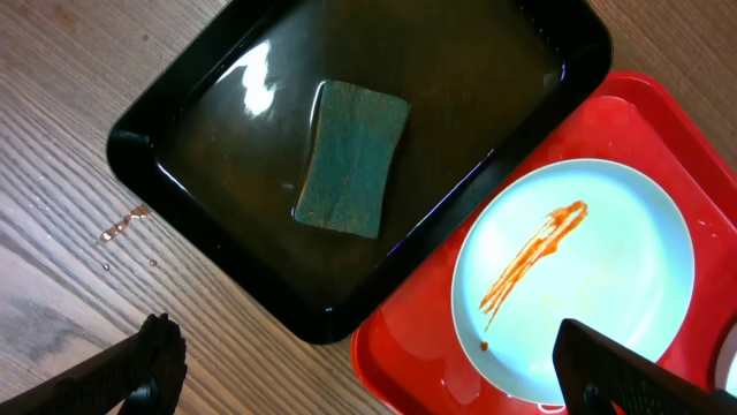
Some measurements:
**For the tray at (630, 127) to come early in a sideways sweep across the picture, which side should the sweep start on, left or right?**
right

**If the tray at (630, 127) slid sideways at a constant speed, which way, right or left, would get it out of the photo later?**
left

